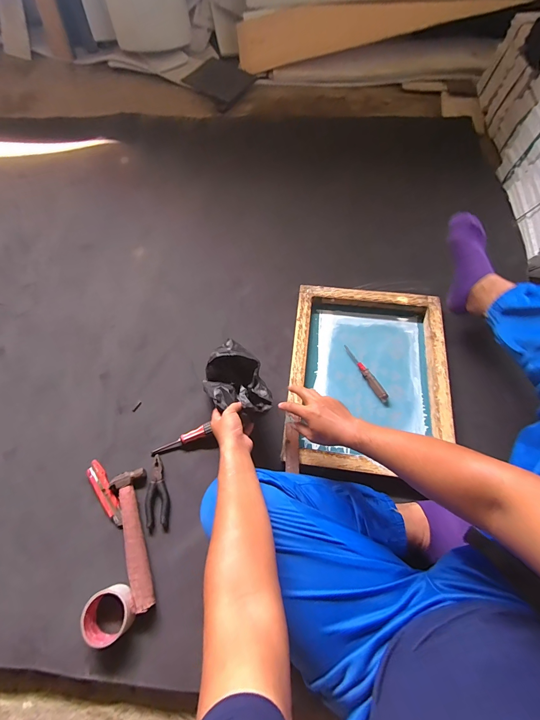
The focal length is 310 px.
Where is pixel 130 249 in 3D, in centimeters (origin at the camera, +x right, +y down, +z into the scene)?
(-43.1, -34.0, 94.9)

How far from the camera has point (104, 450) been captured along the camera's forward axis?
73.4cm

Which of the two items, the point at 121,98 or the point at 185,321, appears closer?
the point at 185,321

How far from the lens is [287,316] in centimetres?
84.5

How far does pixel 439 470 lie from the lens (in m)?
0.40

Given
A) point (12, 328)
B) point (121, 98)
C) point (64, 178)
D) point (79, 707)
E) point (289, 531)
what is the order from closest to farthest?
point (289, 531) < point (79, 707) < point (12, 328) < point (64, 178) < point (121, 98)

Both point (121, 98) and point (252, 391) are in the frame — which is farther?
point (121, 98)

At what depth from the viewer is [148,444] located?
0.73 metres

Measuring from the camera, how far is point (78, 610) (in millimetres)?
595

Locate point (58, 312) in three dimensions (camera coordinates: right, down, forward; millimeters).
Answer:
(-605, -136, 879)

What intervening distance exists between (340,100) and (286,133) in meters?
0.28

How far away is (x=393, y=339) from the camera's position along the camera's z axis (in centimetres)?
79.0

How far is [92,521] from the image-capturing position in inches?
26.17

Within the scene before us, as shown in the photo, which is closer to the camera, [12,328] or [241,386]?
[241,386]

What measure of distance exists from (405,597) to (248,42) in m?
1.82

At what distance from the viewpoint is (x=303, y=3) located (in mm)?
1132

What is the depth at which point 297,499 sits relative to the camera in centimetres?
54.8

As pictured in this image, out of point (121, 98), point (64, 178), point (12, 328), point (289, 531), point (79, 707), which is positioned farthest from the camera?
point (121, 98)

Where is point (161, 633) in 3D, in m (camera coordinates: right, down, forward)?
(-0.208, 0.523, 0.588)

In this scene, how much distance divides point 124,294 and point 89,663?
82.9cm

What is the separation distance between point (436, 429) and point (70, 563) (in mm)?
826

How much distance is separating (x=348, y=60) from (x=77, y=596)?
1.84m

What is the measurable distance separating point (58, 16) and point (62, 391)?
5.136ft
